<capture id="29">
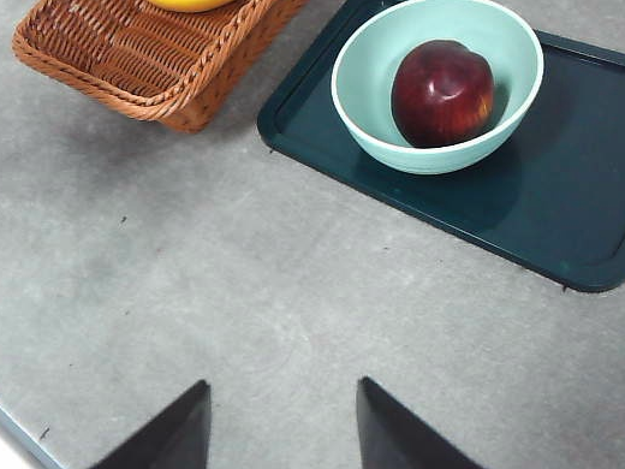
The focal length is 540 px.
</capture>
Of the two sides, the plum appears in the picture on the right.
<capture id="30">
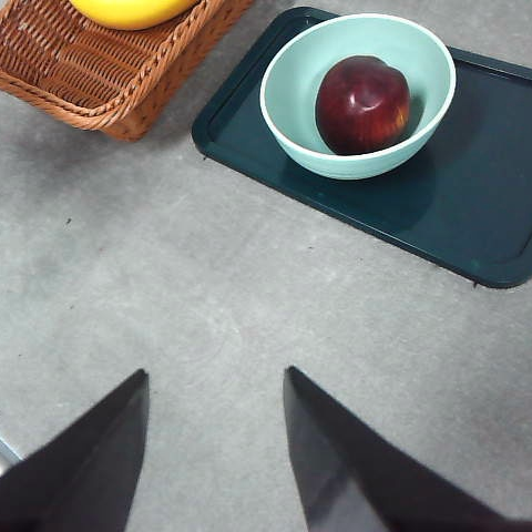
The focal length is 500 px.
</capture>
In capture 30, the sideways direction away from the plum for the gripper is left.
